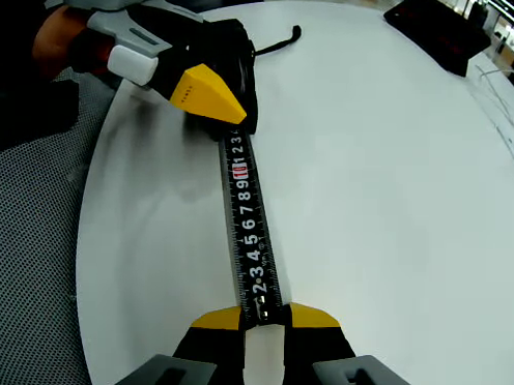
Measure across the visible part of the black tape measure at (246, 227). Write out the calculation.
True size ≈ 2.2 cm
Edge pixels: (229, 231), (266, 224)
Size in the image = √((266 - 229)² + (231 - 224)²) = 38 px
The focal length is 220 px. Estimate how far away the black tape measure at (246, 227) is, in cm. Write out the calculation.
Depth = focal length × true size / size in the image = 220 × 2.2 / 38 = 12.7 cm
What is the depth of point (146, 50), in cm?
9.8
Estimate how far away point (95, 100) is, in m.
0.225
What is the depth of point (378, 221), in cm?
14.6
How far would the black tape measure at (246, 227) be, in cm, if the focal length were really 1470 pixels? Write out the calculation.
Depth = focal length × true size / size in the image = 1470 × 2.2 / 38 = 85.1 cm
